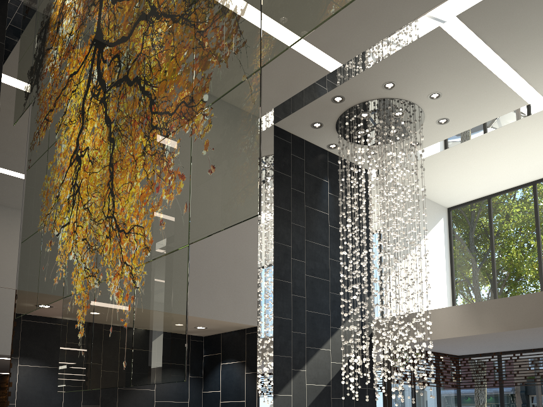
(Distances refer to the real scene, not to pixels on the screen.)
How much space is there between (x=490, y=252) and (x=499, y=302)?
3003 millimetres

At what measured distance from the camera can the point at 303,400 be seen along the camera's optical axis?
7553 mm

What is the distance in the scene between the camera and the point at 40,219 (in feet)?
12.4

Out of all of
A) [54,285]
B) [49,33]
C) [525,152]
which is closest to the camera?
[54,285]

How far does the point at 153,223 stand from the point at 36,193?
1808 millimetres

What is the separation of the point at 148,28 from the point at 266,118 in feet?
18.4

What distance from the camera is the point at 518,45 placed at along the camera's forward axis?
23.5 feet

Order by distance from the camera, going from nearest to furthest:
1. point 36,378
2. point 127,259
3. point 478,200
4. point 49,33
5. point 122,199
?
point 127,259 < point 122,199 < point 49,33 < point 36,378 < point 478,200

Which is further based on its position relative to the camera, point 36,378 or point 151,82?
point 36,378

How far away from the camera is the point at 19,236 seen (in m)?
5.72

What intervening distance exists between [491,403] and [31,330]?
8149mm

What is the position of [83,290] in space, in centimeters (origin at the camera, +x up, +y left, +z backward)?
(-48, 105, -300)

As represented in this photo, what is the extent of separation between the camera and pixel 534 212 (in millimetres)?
10424

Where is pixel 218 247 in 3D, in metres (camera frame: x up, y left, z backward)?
(-0.57, 0.71, -7.33)

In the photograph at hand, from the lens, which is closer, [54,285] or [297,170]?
[54,285]

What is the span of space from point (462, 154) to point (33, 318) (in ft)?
23.7

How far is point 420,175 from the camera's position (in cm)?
1040

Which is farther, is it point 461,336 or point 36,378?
point 461,336

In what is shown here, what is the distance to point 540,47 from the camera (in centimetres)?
720

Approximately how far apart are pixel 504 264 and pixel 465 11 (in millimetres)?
5530

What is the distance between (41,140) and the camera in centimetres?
410

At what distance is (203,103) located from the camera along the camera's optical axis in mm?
2442

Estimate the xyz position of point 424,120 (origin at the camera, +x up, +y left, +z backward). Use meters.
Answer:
(1.19, -2.28, -8.67)
